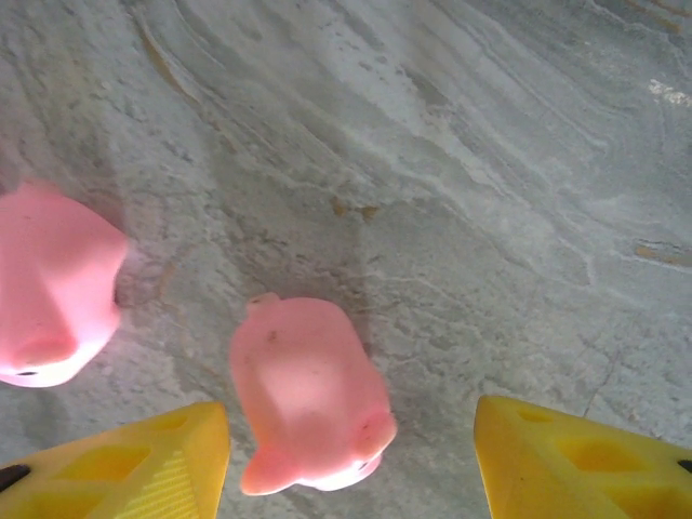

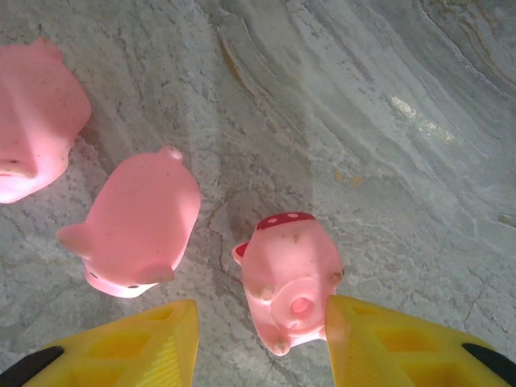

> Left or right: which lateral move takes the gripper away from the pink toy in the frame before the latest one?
Right.
